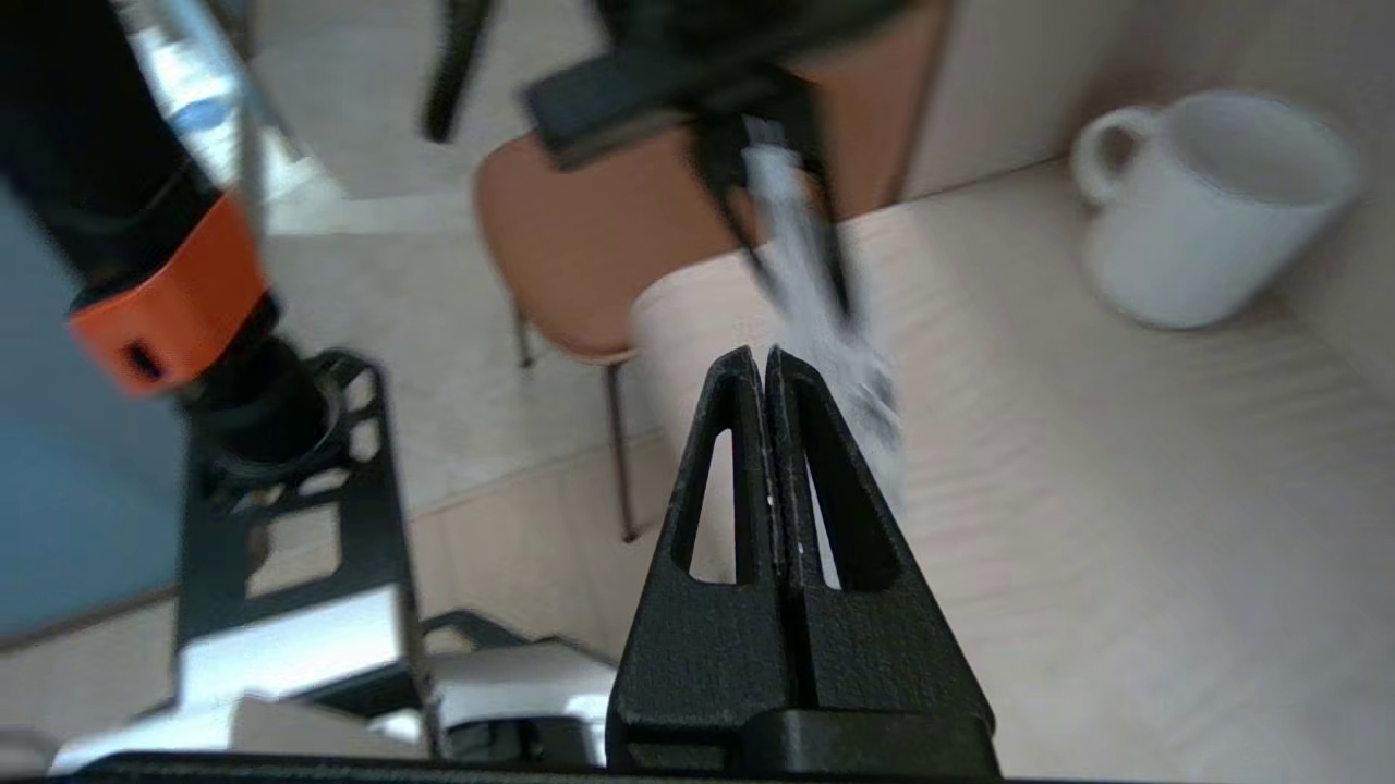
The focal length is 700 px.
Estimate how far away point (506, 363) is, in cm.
133.8
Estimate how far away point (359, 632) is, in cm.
45.0
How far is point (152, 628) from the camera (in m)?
1.113
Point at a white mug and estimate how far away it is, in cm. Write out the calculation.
Location: (1189, 270)
Edge pixels: (1205, 93), (1236, 311)
Span in the image = sqrt((1236 - 1205)**2 + (311 - 93)**2) = 220 px
Physical span ~ 11.4 cm
Distance from the camera = focal length * physical span / span in the image = 700 * 11.4 / 220 = 36.3 cm
